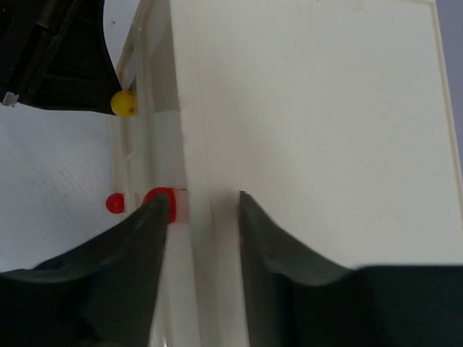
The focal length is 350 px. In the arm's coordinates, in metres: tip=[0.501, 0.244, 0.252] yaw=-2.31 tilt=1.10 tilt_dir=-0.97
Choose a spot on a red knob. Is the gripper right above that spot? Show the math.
Red knob: pixel (115, 203)
Going straight down, the gripper lands at: (201, 202)
Gap right in the image ~ -0.010 m
Gap up in the image ~ 0.008 m
Image right, in the arm's axes = (cos(yaw), sin(yaw)) = (cos(-2.31), sin(-2.31)) = (-0.674, -0.739)
Image up, in the arm's axes = (-sin(yaw), cos(yaw)) = (0.739, -0.674)
Move = gap right * image right + gap up * image up = -0.010 * (-0.674, -0.739) + 0.008 * (0.739, -0.674) = (0.013, 0.002) m
Goal = tip + move = (0.501, 0.244) + (0.013, 0.002) = (0.514, 0.246) m
Distance to move = sqrt(0.013**2 + 0.002**2) = 0.013 m
Lined up (within 0.02 m)? 0.013 < 0.02, so yes
